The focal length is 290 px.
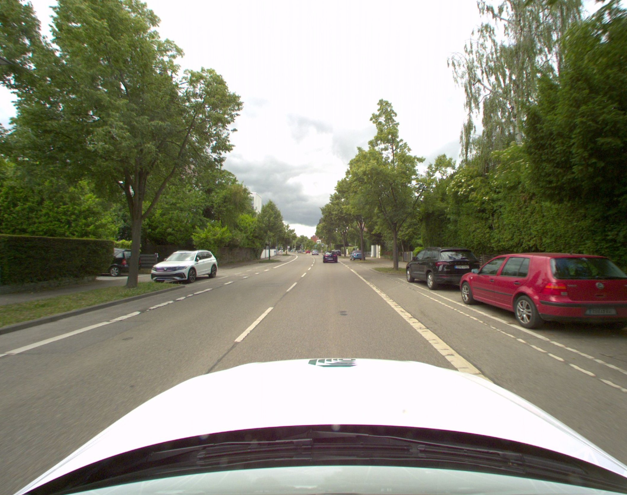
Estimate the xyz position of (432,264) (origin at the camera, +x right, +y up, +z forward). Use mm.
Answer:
(4511, -651, 10674)

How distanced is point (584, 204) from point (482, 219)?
22.9ft

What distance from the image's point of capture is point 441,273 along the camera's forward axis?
33.2 ft

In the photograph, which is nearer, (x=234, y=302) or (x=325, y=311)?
(x=325, y=311)

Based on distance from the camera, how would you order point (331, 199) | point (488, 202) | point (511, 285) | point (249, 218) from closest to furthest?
point (511, 285)
point (488, 202)
point (331, 199)
point (249, 218)

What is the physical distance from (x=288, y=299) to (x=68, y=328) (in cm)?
515

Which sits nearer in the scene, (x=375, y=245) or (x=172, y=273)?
(x=172, y=273)

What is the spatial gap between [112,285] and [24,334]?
25.8ft

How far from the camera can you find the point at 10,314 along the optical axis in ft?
24.9

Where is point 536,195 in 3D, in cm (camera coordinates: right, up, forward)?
(605, 139, 752)

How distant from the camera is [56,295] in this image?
10508 mm

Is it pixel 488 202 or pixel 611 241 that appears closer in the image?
pixel 611 241

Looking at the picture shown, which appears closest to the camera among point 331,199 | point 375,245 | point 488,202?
point 488,202

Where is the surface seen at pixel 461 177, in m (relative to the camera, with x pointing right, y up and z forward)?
(7.86, 3.64, 14.94)

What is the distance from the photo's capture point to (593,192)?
6.72m

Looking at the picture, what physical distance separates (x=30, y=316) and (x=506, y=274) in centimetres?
1104

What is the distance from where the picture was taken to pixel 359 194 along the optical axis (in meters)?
19.9

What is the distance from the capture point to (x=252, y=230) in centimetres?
3732

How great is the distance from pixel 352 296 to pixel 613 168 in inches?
281

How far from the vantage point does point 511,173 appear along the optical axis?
11201 millimetres

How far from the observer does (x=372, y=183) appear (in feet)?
50.9

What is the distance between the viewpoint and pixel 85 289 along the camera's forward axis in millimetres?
11803

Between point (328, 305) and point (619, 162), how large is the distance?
7448 mm
